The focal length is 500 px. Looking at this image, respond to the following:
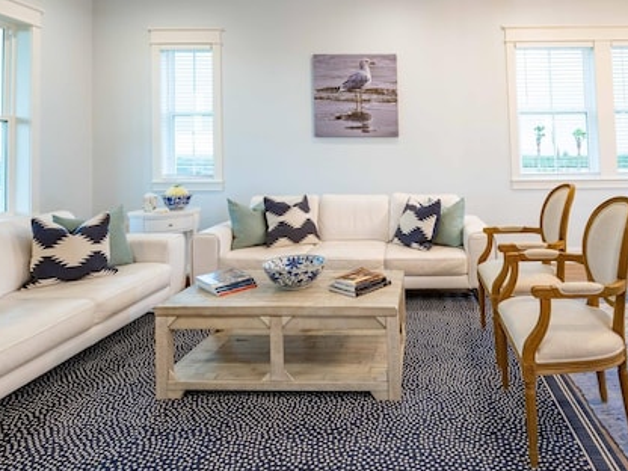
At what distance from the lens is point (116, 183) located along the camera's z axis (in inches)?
207

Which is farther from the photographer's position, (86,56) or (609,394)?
(86,56)

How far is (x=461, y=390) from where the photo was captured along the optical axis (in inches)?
100

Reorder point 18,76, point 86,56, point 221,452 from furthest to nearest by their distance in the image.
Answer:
point 86,56, point 18,76, point 221,452

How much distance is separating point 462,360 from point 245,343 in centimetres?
124

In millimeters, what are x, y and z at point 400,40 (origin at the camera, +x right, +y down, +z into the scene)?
(879, -2038, 5470)

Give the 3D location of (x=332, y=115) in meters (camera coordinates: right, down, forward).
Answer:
(0.18, -1.26, 5.41)

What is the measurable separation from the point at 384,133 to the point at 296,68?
1153 millimetres

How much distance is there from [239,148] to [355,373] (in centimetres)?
348

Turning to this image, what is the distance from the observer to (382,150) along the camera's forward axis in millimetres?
5472

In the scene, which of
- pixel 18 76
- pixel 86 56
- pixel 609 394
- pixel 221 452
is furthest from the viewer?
pixel 86 56

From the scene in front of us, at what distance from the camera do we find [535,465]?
187cm

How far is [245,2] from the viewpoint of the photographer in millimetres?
5315

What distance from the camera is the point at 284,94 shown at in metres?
5.39

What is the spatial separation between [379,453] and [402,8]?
4793 mm

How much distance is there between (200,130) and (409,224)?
2.46 m

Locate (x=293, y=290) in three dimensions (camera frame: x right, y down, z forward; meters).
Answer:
(-0.11, 0.29, 2.61)

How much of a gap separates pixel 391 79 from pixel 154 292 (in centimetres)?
344

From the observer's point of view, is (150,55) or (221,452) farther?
(150,55)

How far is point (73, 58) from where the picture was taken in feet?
15.7

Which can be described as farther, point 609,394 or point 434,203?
point 434,203

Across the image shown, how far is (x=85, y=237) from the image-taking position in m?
3.11

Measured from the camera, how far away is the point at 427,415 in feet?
7.39
